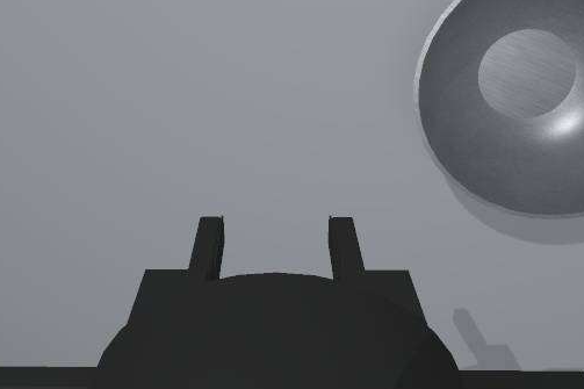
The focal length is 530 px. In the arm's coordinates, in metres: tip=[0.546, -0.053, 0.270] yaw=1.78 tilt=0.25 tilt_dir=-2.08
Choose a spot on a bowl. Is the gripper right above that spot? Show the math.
Bowl: at (535, 86)
Spot straight below the gripper: (335, 95)
Error right in the picture: about 0.133 m
Error up in the picture: about 0.012 m
Picture right, in the arm's axes = (cos(yaw), sin(yaw)) = (cos(1.78), sin(1.78)) = (-0.208, 0.978)
Picture up, in the arm's axes = (-sin(yaw), cos(yaw)) = (-0.978, -0.208)
Move = error right * picture right + error up * picture up = 0.133 * (-0.208, 0.978) + 0.012 * (-0.978, -0.208) = (-0.039, 0.128) m
Goal = tip + move = (0.546, -0.053) + (-0.039, 0.128) = (0.507, 0.075) m
Distance to move = sqrt((-0.039)^2 + 0.128^2) = 0.134 m
Lined up (within 0.02 m)? 0.134 >= 0.02, so no
